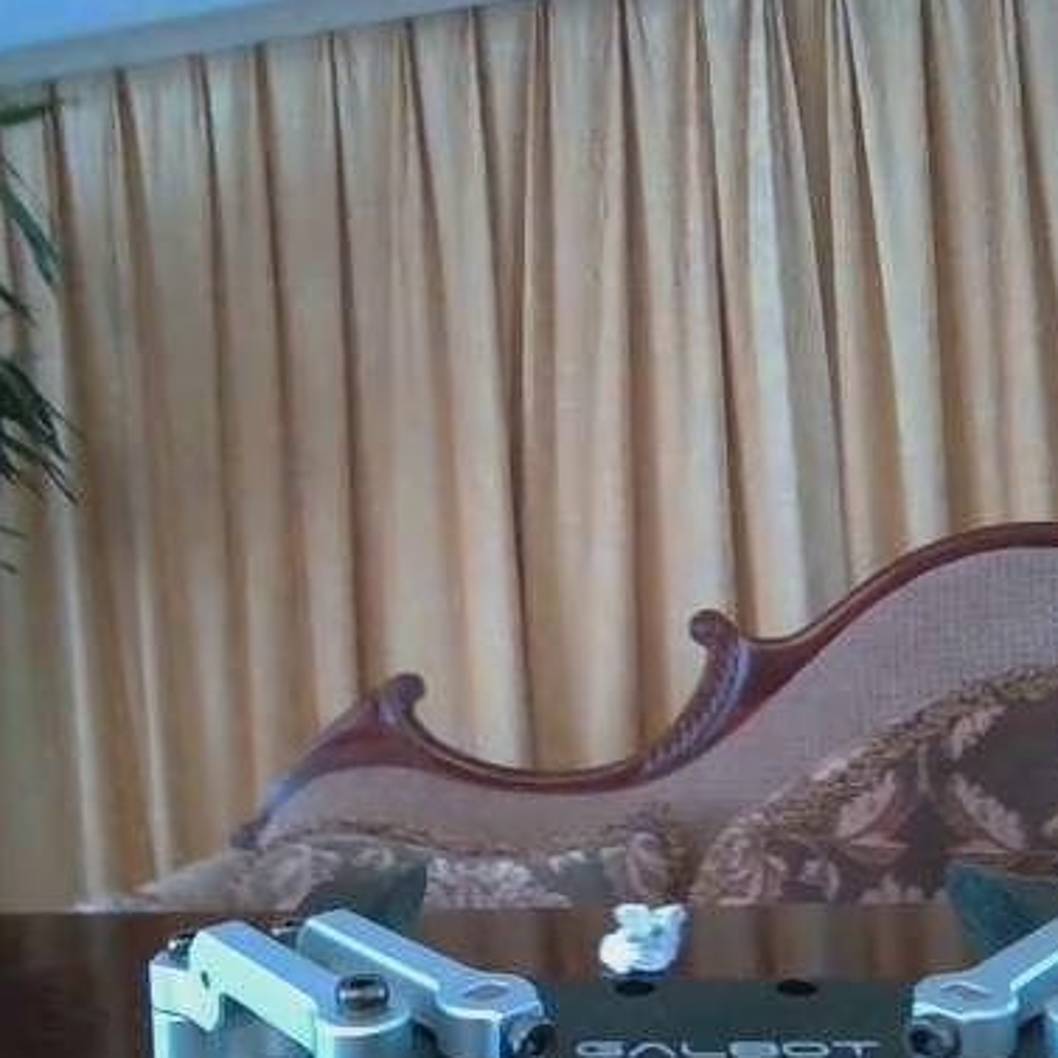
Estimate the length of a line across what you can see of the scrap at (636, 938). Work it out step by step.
Real size: about 3.9 cm
Edge pixels: (604, 938), (680, 938)
Size in pixels = 680 - 604 = 76 px
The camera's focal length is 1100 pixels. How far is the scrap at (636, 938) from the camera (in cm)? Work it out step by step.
Depth = focal length * real size / size in pixels = 1100 * 3.9 / 76 = 56.4 cm
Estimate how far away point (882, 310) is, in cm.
231.8
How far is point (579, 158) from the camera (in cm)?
241.9
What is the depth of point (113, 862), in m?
2.63
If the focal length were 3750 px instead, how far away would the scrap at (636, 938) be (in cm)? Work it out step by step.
Depth = focal length * real size / size in pixels = 3750 * 3.9 / 76 = 192.4 cm
